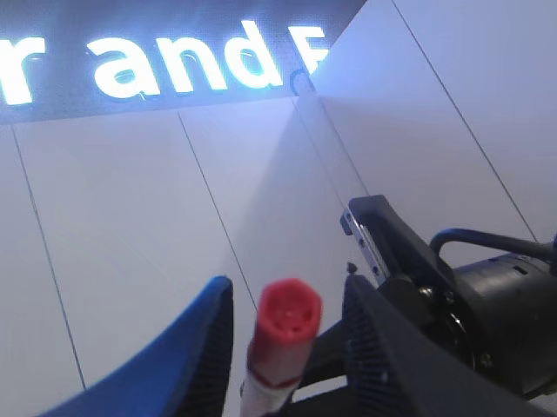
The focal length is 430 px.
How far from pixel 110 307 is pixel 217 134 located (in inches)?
22.11

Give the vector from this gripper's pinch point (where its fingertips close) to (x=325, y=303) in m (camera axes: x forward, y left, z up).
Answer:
(0.994, -0.119, -0.253)

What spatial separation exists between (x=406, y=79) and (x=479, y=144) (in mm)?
290

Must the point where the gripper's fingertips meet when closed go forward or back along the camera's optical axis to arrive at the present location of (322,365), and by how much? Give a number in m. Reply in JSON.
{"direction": "forward", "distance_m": 0.037}

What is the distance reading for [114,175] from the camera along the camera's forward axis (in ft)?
3.405

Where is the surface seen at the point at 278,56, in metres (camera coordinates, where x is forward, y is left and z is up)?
(2.282, 0.006, 0.738)

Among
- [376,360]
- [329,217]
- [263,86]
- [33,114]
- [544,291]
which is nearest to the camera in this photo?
[376,360]

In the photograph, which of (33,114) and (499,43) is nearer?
(499,43)

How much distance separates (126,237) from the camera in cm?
97.6

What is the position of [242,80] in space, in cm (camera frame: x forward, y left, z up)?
(207.5, 17.8, 55.4)

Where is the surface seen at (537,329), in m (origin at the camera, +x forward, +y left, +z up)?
(0.173, -0.104, -0.054)

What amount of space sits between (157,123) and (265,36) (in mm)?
1346

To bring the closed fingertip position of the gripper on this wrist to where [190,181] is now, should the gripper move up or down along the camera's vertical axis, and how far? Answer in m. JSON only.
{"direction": "up", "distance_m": 0.067}

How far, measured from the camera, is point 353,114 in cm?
139.8

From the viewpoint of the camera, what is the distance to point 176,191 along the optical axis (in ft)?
3.574

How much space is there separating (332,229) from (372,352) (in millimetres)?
1171

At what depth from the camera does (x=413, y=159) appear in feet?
4.023

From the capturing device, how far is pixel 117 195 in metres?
1.016

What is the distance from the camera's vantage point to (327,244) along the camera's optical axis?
1214 mm

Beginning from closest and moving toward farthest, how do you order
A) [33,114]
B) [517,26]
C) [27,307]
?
[27,307] < [517,26] < [33,114]

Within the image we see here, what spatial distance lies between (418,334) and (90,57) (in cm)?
192.0

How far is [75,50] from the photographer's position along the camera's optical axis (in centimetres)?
172.2

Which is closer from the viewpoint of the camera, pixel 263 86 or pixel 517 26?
pixel 517 26

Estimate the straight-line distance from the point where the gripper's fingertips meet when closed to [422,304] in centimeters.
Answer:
7.1

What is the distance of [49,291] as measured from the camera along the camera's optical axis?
0.855 metres

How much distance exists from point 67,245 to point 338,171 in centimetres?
81.4

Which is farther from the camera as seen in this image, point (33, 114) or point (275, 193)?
point (33, 114)
